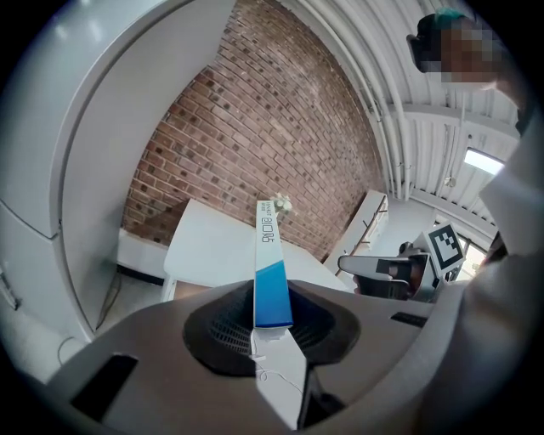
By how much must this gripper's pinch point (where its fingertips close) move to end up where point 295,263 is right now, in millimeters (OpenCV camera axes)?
(141, 223, 661)

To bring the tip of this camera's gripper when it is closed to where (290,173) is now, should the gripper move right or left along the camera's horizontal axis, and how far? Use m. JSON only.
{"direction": "right", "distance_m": 0.136}

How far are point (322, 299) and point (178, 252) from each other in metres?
0.340

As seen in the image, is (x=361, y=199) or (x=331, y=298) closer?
(x=331, y=298)

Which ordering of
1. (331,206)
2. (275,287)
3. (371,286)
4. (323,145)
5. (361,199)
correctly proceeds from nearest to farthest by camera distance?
(275,287) < (371,286) < (323,145) < (331,206) < (361,199)

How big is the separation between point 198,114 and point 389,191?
3.363 meters

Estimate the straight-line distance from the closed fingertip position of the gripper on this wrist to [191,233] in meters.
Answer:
0.399

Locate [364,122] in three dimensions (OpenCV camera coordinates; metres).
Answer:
(1.101, -1.148, 1.124)

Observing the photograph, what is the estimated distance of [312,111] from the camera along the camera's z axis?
2.669 ft

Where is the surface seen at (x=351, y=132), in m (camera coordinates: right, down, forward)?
(0.844, -0.912, 1.086)

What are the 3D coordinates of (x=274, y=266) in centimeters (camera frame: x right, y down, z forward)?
(0.3, 3.7, 9.8)

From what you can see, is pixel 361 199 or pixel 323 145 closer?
pixel 323 145

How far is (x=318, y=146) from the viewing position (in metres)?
0.968

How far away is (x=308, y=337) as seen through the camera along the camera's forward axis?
0.216 ft

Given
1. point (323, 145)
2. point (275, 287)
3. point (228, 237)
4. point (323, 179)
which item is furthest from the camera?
point (323, 179)

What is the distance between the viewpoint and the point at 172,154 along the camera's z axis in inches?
21.86

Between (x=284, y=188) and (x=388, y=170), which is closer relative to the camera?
(x=284, y=188)

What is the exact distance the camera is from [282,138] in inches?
31.70

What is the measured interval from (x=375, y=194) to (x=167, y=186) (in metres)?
2.220

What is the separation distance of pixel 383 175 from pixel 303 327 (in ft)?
9.127

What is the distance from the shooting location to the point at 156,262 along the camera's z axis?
69.3 cm

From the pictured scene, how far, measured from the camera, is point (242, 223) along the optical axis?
91.3 cm

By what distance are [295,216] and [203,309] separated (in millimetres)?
1130

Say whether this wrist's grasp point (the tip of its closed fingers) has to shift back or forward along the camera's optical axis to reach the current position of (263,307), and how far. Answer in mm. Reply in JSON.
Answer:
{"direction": "back", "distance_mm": 33}

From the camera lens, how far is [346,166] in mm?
1237

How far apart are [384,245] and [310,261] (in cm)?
208.7

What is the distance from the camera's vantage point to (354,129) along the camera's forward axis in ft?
3.582
